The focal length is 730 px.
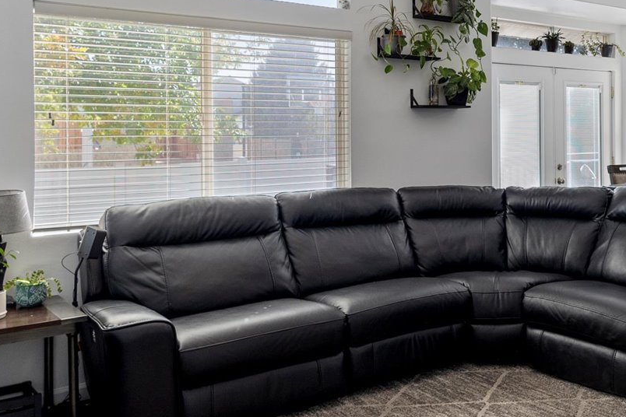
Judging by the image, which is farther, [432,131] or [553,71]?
[553,71]

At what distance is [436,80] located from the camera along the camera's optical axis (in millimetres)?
5262

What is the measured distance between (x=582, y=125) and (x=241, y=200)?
4311mm

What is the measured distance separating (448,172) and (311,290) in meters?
1.73

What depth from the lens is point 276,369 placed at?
369cm

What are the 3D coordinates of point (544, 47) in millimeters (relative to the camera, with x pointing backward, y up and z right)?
(-6751, 1585, 2265)

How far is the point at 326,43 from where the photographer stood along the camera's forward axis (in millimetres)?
5018

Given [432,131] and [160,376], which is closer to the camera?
[160,376]

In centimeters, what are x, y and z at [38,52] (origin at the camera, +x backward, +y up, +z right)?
(-420, 84, -137)

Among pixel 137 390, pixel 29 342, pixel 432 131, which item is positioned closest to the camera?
pixel 137 390

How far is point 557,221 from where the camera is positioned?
466 cm

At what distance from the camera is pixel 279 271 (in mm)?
4310

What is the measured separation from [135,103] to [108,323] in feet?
4.79

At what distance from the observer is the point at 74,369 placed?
373cm

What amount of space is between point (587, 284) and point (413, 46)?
214 centimetres

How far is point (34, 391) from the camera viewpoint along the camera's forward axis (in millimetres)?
3957

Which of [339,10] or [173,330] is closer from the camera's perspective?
[173,330]

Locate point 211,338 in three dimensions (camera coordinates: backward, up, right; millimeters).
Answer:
(-3544, -565, -408)

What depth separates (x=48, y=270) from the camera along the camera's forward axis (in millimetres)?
4316

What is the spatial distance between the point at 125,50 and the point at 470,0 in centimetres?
247

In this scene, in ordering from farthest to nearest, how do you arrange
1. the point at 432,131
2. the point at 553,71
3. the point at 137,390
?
the point at 553,71
the point at 432,131
the point at 137,390

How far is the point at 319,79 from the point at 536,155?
9.31 ft

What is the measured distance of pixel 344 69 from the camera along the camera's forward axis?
5.06 m
